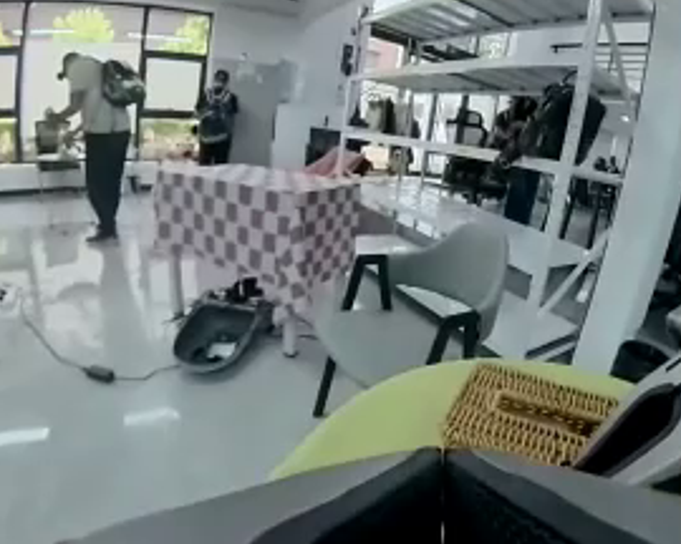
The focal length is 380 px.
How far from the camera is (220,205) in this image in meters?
1.69

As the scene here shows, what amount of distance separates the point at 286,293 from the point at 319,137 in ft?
14.28

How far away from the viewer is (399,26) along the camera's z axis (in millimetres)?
2415

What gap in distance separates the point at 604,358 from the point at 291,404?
4.780 ft

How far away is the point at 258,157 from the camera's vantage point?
529.8 centimetres

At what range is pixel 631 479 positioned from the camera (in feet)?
0.48

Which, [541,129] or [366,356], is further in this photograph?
[541,129]

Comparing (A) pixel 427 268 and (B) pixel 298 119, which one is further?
(B) pixel 298 119

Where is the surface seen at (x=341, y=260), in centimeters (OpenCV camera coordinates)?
(0.5, -5.9, 200.4)

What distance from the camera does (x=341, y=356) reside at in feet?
3.37

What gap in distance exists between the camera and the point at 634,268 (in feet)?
4.44

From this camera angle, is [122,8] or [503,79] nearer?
[503,79]

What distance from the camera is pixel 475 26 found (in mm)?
2106

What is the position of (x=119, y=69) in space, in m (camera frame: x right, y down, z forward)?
(-1.783, -1.530, 2.703)

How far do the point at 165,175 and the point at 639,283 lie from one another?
225.4cm

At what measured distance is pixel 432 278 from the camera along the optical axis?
1.27 metres

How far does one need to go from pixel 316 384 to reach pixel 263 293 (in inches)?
25.44
